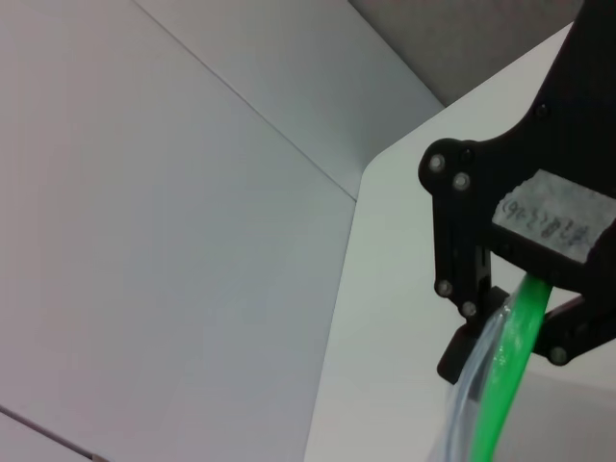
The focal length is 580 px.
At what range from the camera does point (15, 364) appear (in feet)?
1.143

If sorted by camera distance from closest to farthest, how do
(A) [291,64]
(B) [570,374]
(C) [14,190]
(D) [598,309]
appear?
(D) [598,309], (B) [570,374], (C) [14,190], (A) [291,64]

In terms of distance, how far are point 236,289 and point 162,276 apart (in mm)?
66

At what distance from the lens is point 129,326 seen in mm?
403

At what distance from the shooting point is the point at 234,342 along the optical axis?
17.95 inches

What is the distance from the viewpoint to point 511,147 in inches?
5.12

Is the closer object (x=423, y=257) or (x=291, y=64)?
(x=423, y=257)

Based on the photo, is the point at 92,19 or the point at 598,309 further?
the point at 92,19

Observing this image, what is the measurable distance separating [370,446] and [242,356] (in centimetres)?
12.4

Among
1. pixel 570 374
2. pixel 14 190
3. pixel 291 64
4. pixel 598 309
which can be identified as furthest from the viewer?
pixel 291 64

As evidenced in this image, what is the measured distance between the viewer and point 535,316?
0.137m

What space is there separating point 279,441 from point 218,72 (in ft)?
1.069

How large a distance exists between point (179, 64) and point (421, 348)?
315 millimetres

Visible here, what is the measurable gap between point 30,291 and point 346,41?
1.568 feet

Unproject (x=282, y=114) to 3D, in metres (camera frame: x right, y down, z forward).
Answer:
(-0.019, -0.119, 0.582)

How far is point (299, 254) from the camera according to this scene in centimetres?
53.5

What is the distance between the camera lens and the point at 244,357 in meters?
0.459

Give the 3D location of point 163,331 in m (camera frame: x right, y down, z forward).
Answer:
(-0.098, 0.070, 0.419)

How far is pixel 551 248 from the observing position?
0.131 m

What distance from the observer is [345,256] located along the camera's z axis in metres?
0.575

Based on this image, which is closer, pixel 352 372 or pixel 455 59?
pixel 352 372

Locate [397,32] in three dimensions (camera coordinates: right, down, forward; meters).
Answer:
(0.120, -0.252, 0.737)

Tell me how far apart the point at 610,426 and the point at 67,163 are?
1.185 feet
